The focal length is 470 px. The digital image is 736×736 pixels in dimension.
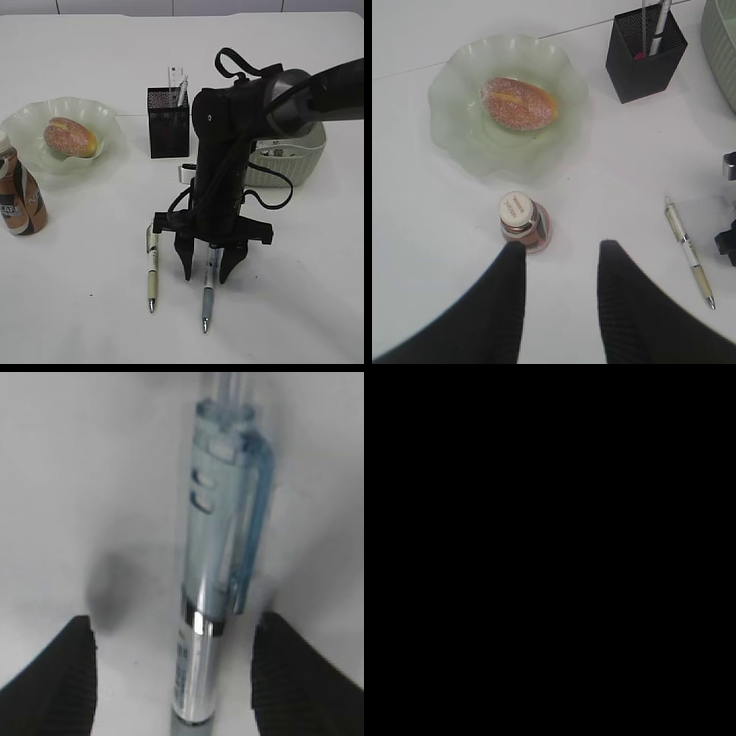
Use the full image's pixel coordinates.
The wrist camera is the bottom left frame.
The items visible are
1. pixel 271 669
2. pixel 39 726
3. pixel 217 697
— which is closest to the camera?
pixel 39 726

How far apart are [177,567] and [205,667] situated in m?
0.03

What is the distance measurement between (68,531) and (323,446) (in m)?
0.06

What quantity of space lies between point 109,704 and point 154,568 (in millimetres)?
54

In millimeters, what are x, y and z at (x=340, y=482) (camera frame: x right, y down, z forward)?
(32, -15, 96)

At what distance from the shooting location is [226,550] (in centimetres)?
10.3

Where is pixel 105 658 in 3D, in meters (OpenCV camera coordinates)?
(-0.021, 0.029, 0.132)

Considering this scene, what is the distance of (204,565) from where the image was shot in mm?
103

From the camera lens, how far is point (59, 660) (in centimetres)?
9.5

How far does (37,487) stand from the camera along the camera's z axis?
102mm

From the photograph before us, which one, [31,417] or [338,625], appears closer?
[31,417]

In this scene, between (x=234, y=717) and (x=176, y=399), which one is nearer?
(x=176, y=399)

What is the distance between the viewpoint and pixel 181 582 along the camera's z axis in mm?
114

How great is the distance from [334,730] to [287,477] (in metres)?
0.05

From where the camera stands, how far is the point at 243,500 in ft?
0.32

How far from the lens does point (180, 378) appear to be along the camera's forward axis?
0.09 m

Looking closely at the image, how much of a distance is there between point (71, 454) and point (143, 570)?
0.03m

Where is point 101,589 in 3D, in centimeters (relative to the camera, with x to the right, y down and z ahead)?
(-2.0, 0.9, 11.7)

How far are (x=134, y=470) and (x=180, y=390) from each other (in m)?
0.02

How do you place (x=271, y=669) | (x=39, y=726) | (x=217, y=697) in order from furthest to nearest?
1. (x=217, y=697)
2. (x=271, y=669)
3. (x=39, y=726)

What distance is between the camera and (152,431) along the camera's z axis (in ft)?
0.30

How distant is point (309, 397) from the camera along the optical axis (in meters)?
0.09

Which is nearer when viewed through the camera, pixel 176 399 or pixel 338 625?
pixel 176 399
